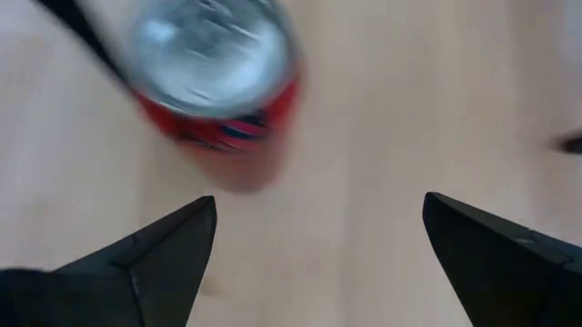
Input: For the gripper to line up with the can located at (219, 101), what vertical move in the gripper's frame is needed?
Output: 0.038 meters up
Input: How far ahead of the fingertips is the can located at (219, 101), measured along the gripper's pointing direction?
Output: Around 0.018 meters
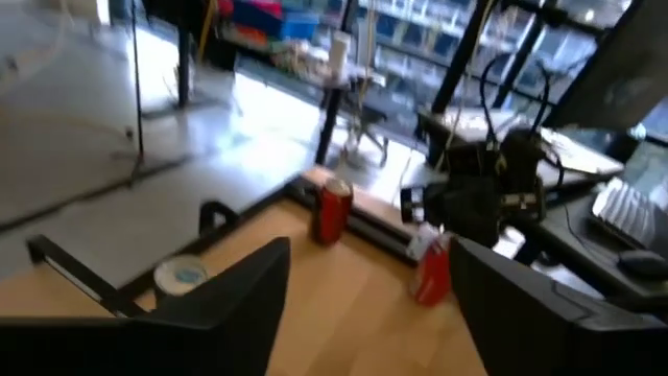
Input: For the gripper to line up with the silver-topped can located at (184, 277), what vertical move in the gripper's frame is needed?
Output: 0.145 meters down
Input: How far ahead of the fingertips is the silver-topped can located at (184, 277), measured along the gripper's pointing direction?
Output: Around 0.198 meters
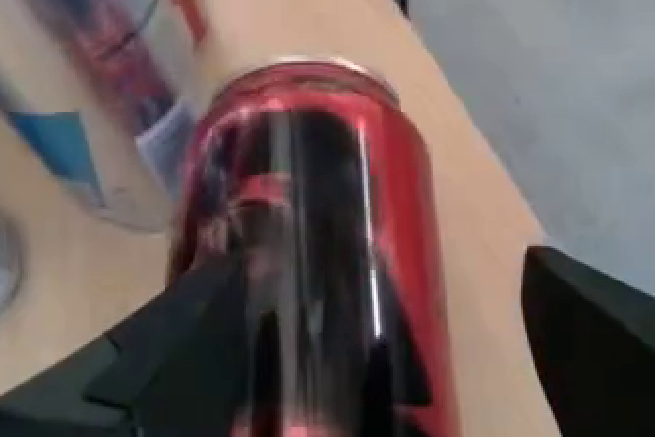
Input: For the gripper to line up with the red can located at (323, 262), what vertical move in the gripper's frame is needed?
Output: 0.004 meters up
